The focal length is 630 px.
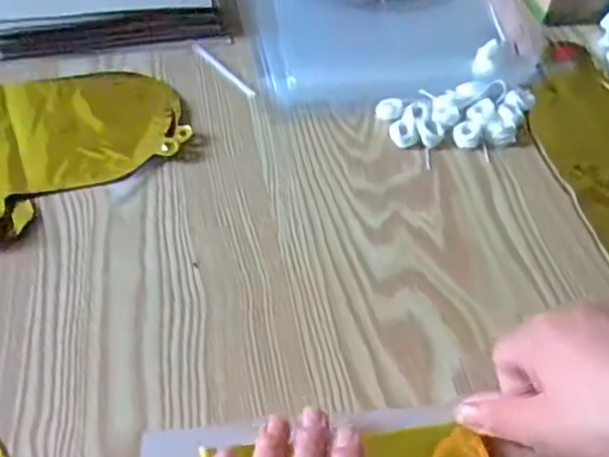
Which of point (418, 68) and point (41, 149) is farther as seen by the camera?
point (418, 68)

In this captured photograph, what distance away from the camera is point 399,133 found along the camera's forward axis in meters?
0.464

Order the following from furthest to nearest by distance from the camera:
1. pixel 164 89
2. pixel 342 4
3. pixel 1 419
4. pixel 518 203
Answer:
pixel 342 4 → pixel 164 89 → pixel 518 203 → pixel 1 419

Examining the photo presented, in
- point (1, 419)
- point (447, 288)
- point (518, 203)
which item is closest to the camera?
point (1, 419)

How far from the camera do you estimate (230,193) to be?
0.432 m

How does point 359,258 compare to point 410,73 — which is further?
point 410,73

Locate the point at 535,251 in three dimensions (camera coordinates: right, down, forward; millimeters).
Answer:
(148, 15, 410)

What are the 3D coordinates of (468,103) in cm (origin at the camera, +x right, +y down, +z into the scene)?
(12.5, -9.5, 48.2)

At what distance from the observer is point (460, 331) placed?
369 millimetres

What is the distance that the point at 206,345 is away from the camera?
362 millimetres

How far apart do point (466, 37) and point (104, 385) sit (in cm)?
40.5

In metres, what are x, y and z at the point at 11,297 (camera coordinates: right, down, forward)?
(-0.179, 0.042, 0.374)

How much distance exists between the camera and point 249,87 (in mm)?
500

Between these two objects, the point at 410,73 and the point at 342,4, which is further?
the point at 342,4

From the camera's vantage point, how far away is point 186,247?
402mm

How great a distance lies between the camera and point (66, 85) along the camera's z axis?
506 mm

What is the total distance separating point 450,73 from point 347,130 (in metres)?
0.103

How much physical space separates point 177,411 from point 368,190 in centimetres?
19.6

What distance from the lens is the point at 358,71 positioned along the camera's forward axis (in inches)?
20.38

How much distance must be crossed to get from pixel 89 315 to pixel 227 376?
0.307ft

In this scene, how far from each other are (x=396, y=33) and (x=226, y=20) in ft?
0.499

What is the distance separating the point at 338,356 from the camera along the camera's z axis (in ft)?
1.176

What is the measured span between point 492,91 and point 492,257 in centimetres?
14.4
